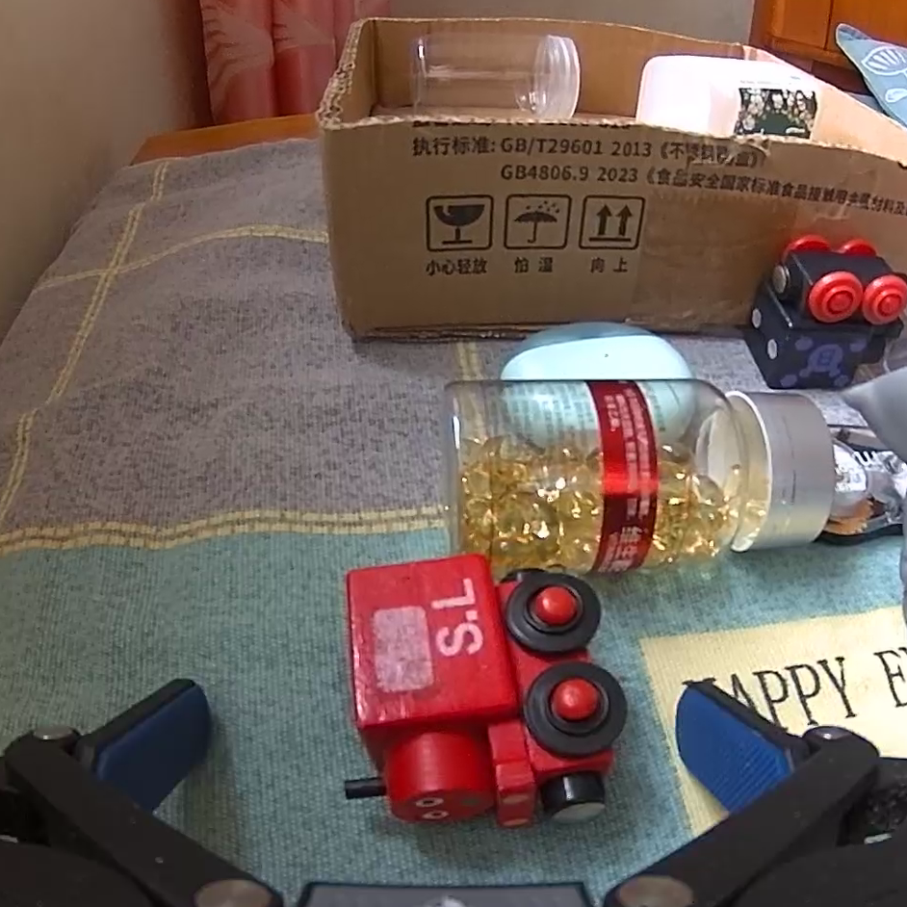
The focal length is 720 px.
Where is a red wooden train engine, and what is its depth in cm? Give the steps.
Pixel: (477, 690)
Edge pixels: (354, 690), (622, 691)
Size in pixels = sqrt((622 - 354)**2 + (691 - 690)**2) = 268 px
True size ~ 4.8 cm
Depth = focal length * true size / size in pixels = 720 * 4.8 / 268 = 12.9 cm
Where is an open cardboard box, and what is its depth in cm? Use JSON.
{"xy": [597, 247], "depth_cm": 21.4}
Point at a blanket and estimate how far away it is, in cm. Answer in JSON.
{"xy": [164, 411], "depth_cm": 21.5}
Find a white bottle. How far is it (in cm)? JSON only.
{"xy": [727, 98], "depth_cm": 23.9}
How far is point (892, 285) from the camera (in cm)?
19.2
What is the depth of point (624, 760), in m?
0.144
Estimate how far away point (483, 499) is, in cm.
15.2
